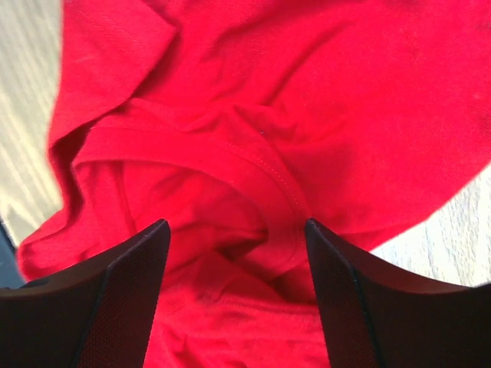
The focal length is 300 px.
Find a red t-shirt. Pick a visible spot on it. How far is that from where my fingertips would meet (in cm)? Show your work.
Where the fingertips would meet: pixel (235, 225), depth ≈ 14.9 cm
Red t-shirt: pixel (234, 120), depth ≈ 14.3 cm
Ahead = object depth - fingertip depth = 14.3 - 14.9 = -0.6 cm
Right of the fingertips ≈ 0.0 cm
Down from the fingertips ≈ -5.0 cm
Straight-line distance = √(ahead² + right² + down²) = √((-0.6)² + 0.0² + (-5.0)²) = 5.0 cm
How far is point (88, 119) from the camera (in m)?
0.145
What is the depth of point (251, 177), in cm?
14.8
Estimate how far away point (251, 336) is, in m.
0.170
